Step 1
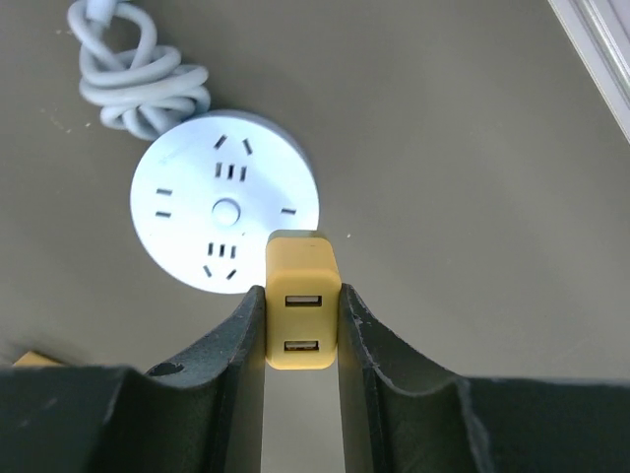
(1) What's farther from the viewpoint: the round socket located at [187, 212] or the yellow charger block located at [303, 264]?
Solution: the round socket
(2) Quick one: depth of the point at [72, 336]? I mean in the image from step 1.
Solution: 10.3 inches
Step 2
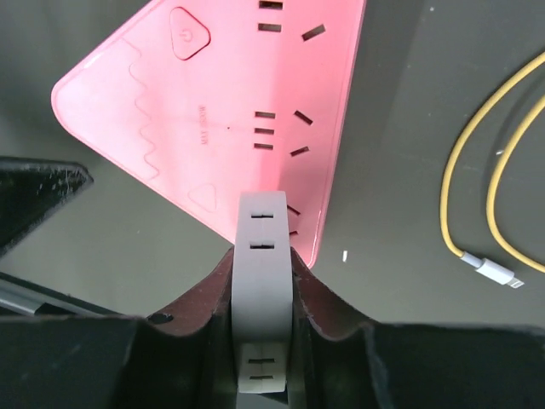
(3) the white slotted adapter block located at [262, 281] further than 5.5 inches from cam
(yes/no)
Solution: no
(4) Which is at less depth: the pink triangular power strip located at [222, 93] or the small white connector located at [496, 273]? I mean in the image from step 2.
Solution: the pink triangular power strip
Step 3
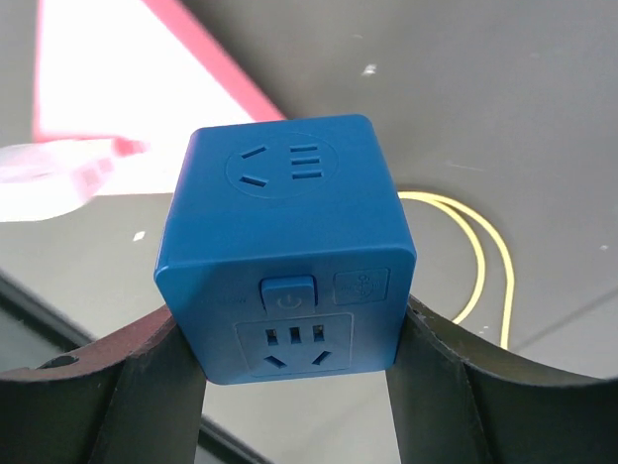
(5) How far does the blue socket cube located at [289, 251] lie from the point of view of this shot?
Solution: 3.3 inches
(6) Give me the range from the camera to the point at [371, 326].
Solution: 4.0 inches
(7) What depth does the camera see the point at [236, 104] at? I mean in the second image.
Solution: 4.9 inches
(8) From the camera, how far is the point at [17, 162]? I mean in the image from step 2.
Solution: 6.6 inches
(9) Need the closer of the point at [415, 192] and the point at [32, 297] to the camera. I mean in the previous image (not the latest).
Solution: the point at [415, 192]
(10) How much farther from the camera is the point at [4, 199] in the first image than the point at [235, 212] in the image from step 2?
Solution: 3.2 inches
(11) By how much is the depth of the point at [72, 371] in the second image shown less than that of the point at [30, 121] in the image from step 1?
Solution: 7.3 inches
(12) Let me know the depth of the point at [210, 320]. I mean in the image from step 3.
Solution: 3.8 inches
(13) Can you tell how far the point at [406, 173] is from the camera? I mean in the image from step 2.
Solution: 6.2 inches
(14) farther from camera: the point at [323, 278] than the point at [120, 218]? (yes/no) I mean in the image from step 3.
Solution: no
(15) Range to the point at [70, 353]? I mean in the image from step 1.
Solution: 10.4 inches
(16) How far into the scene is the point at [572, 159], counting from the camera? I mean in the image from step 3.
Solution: 8.0 inches
